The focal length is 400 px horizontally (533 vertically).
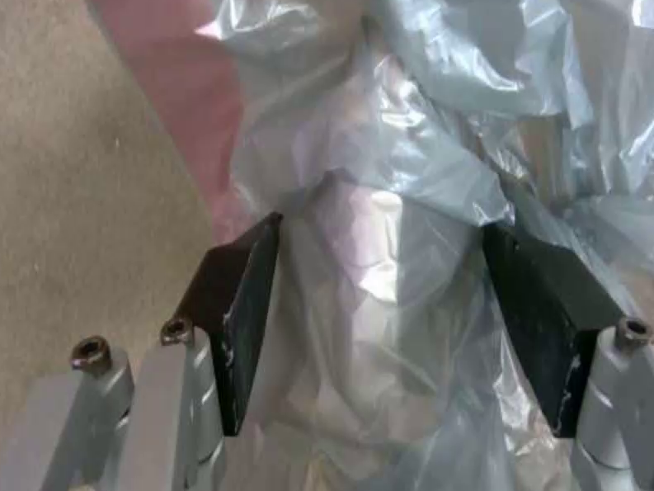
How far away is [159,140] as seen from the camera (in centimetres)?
34.5

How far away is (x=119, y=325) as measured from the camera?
0.324 metres

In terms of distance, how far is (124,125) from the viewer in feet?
1.119

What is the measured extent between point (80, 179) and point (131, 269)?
6.9 cm

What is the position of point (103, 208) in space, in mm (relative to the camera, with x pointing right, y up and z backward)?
(-181, 23, -331)

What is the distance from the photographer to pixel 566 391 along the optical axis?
0.280 feet

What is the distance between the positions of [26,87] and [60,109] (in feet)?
0.091

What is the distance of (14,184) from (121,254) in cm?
8.9

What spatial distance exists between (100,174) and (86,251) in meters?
0.048

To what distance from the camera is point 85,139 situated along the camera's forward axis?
334 millimetres

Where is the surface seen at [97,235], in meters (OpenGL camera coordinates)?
(-0.184, 0.006, -0.328)

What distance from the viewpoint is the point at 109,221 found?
33.1cm

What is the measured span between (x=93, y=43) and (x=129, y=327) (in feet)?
0.598

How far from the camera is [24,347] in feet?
1.016

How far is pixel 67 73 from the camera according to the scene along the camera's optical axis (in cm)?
33.6

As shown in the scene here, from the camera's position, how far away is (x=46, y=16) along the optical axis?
1.108ft

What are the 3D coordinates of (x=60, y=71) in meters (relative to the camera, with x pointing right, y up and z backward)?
(-0.220, 0.108, -0.336)

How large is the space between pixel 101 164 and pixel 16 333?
113 millimetres
